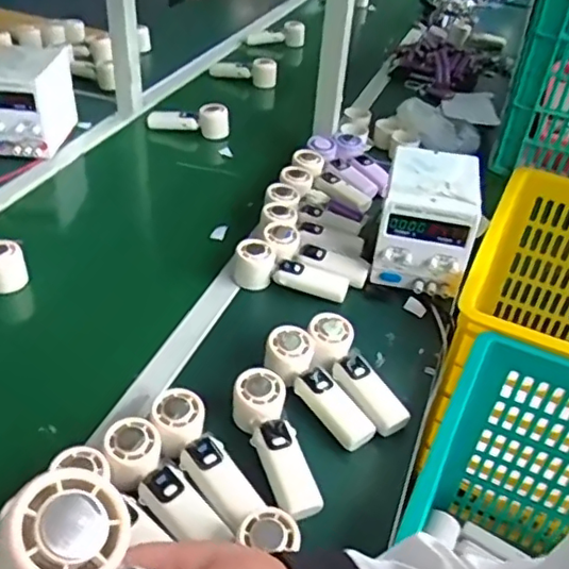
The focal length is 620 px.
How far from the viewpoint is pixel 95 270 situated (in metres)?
1.313

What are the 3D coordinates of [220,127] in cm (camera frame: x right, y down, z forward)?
(-13.1, -32.4, 128.0)

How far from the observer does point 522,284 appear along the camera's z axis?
1.229m

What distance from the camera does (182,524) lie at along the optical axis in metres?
0.587

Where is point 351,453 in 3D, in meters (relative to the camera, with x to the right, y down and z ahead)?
(0.076, 0.191, 0.703)

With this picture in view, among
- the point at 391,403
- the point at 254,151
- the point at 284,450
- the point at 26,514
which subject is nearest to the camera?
the point at 26,514

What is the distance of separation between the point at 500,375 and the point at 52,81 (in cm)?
91.0

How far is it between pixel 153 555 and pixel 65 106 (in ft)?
3.507

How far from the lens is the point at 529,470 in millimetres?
892

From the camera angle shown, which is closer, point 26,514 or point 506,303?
point 26,514

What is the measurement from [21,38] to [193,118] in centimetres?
58.6

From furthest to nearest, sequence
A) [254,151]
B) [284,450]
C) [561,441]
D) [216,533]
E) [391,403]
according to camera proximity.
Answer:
[254,151] > [561,441] > [391,403] > [284,450] > [216,533]

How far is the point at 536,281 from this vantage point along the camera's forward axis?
1.214 metres

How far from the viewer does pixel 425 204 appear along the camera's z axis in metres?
0.840

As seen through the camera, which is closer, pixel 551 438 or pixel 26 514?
pixel 26 514

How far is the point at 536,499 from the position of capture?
91.3 centimetres

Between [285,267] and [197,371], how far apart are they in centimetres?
19.8

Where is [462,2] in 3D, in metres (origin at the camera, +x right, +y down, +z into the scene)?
(0.640, -1.017, 2.254)

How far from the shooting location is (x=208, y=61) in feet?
5.331

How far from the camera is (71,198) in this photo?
4.128 feet

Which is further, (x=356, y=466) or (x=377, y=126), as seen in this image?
(x=377, y=126)

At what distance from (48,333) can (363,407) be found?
2.552ft

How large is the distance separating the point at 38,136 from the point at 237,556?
39.25 inches
